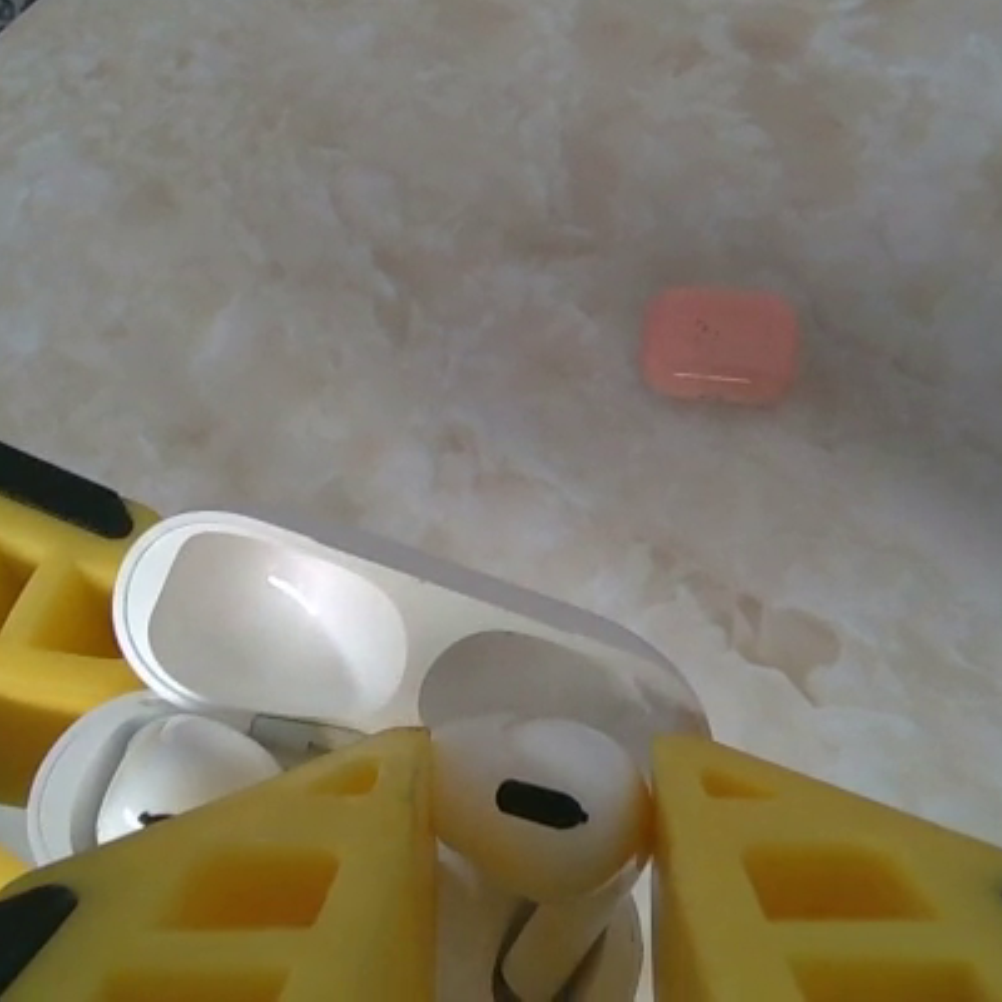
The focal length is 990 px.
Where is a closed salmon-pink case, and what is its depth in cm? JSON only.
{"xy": [717, 341], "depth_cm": 37.8}
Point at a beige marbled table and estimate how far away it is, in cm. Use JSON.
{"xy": [990, 101], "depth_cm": 42.1}
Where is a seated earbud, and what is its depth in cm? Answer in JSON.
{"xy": [176, 780], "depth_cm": 8.9}
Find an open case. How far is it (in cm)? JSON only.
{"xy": [251, 630], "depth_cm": 9.5}
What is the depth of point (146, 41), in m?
0.52
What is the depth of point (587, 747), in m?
0.09
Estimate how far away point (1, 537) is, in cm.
10.6
